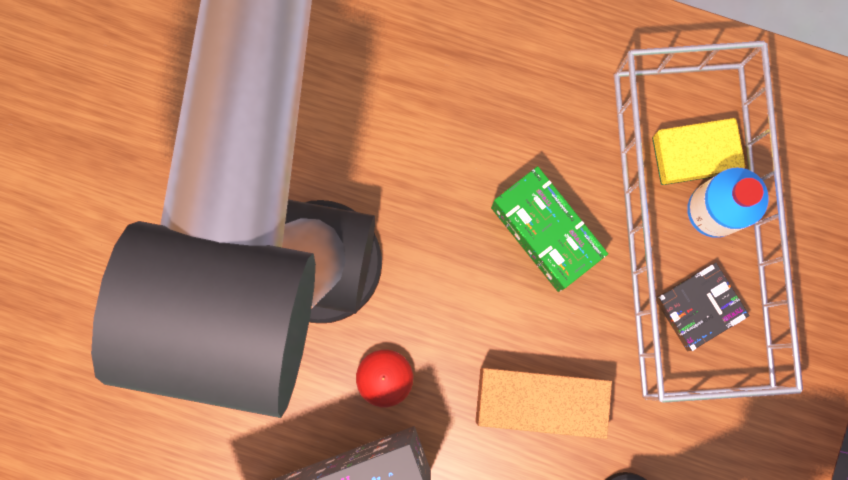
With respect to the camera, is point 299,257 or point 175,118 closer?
point 299,257

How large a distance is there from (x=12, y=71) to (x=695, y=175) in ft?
2.712

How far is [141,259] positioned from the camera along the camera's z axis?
27.57 inches

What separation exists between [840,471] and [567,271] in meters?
0.437

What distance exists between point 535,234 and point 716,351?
0.865ft

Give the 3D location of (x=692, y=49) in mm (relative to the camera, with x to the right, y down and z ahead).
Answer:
(300, -213, 1263)

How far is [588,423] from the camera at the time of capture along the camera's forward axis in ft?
4.055

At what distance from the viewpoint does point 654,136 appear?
4.402ft

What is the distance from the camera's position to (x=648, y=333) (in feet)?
4.369

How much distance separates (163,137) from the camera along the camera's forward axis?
4.463 ft

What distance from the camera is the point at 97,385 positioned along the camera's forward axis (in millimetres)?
1329

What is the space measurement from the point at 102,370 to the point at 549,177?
0.750 m

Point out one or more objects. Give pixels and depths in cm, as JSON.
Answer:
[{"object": "box", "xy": [702, 307], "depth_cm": 130.8}]

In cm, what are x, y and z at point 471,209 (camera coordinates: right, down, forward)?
(5.7, -3.6, 134.9)

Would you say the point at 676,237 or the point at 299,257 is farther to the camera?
the point at 676,237

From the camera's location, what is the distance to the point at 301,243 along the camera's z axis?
969mm

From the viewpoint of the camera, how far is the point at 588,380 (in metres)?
1.241

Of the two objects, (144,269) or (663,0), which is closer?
(144,269)
